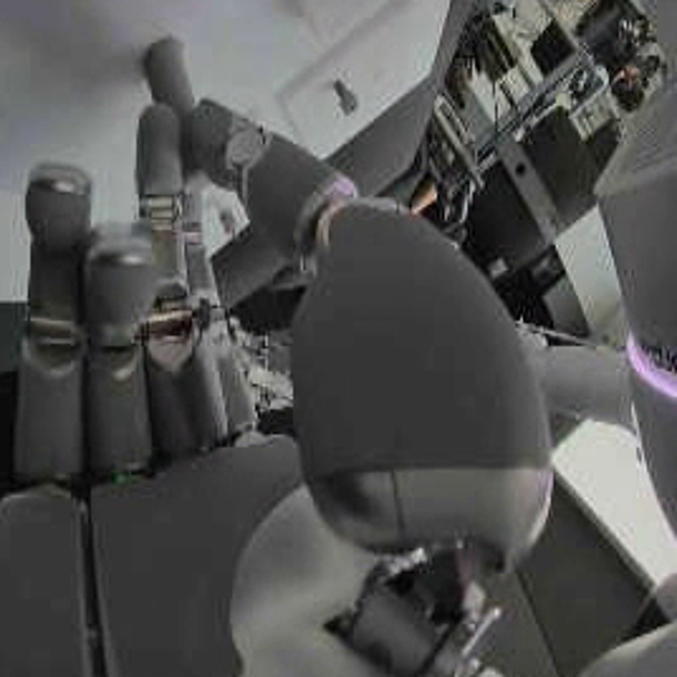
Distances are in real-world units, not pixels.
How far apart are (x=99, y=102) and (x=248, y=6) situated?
0.256ft

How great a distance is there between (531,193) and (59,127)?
1.368 metres

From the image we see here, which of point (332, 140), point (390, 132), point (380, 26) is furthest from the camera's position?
point (390, 132)

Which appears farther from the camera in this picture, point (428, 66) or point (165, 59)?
point (428, 66)

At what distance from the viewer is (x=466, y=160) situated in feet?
3.515

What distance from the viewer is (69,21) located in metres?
0.067

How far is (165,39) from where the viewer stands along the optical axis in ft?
0.336

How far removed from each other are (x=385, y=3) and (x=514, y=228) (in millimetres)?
1231

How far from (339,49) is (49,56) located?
172mm

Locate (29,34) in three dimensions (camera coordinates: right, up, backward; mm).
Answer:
(-100, 77, -59)

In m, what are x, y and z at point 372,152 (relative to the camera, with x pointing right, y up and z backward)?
(0.055, 0.209, -0.458)

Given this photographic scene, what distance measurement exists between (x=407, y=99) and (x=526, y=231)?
103.7 centimetres

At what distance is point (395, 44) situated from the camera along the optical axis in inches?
8.77

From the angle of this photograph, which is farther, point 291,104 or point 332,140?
point 332,140

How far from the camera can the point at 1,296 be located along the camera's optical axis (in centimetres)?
15.5

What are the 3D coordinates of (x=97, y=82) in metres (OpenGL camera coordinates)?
(-0.097, 0.081, -0.096)

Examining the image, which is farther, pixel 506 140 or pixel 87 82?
pixel 506 140

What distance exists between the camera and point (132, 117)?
127 mm

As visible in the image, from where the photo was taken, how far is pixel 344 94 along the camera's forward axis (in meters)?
0.208

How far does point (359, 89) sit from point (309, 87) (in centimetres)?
7.0

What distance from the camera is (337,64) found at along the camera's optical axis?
0.197 meters

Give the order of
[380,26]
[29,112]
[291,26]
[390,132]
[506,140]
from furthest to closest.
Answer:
1. [506,140]
2. [390,132]
3. [380,26]
4. [291,26]
5. [29,112]

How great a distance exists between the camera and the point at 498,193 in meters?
1.204
